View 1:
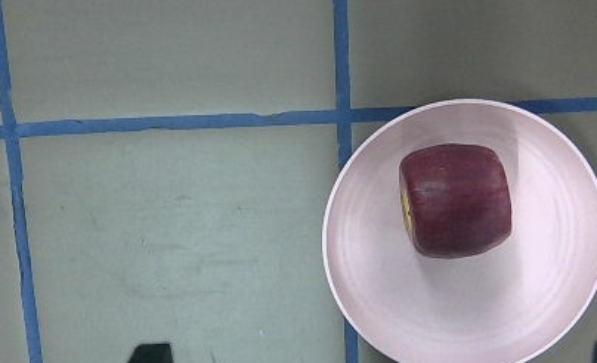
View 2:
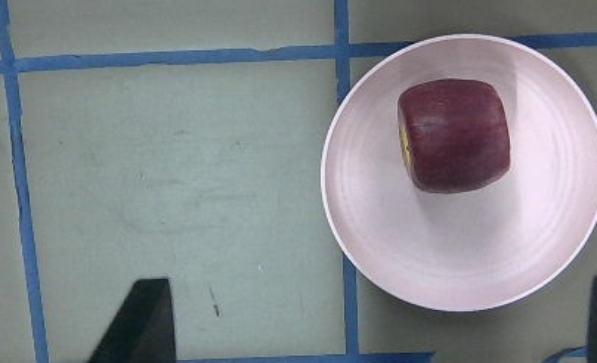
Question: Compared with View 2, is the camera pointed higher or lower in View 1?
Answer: higher

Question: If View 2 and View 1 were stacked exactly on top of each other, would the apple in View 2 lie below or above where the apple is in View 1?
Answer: above

